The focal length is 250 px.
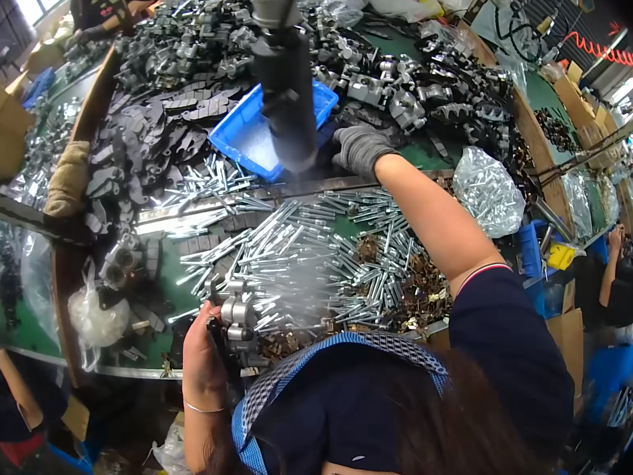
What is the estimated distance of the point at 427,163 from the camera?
0.46 m

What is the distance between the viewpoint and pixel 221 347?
24.3 cm

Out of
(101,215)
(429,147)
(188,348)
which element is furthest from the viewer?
(429,147)

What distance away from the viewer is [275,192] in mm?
410

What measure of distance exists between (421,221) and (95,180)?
0.56 metres

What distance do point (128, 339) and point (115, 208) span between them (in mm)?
248

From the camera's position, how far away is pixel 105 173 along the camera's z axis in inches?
13.03

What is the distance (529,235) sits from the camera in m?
0.43

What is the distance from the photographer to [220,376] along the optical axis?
25.0cm

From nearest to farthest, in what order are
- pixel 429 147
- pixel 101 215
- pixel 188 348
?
pixel 188 348
pixel 101 215
pixel 429 147

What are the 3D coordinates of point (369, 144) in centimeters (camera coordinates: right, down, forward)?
(7.7, -13.2, 33.6)

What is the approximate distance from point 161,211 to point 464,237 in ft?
1.57

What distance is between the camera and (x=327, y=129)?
1.446 ft

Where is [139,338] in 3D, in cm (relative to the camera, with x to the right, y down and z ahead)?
(-31.1, 18.1, 33.4)

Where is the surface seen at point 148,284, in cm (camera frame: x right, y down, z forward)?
(-28.9, 8.2, 35.7)

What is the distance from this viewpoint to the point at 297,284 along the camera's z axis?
390 mm

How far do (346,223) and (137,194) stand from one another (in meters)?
0.38

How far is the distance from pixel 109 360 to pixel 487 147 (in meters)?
0.99

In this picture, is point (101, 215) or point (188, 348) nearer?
point (188, 348)

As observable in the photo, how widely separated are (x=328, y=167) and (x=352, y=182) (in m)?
0.05

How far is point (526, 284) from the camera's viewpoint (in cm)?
44.8

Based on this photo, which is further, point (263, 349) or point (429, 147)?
point (429, 147)
